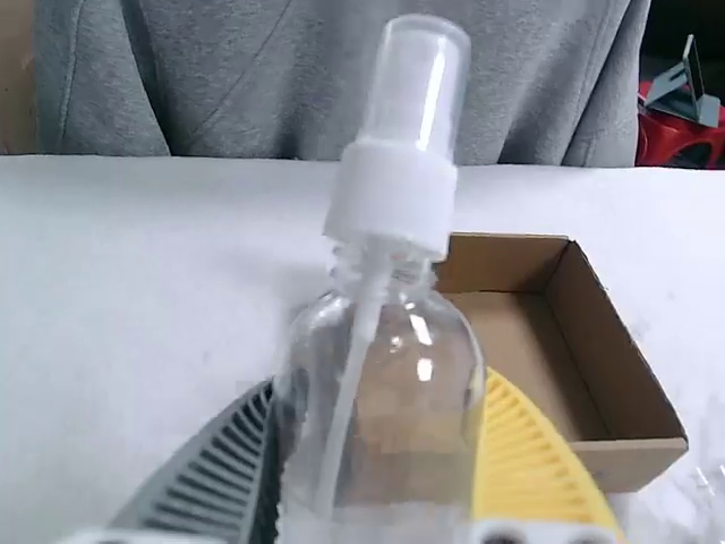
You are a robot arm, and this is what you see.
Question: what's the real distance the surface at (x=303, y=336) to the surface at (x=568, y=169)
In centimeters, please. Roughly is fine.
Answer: Straight line: 43 centimeters.

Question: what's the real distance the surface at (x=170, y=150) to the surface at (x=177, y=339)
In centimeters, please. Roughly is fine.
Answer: Straight line: 24 centimeters.

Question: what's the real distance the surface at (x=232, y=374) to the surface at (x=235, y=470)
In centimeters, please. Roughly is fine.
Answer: Straight line: 19 centimeters.

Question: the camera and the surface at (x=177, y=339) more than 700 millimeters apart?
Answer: No

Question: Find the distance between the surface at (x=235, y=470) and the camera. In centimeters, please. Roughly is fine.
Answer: I'd say 11 centimeters.

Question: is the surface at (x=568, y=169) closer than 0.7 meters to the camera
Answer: Yes

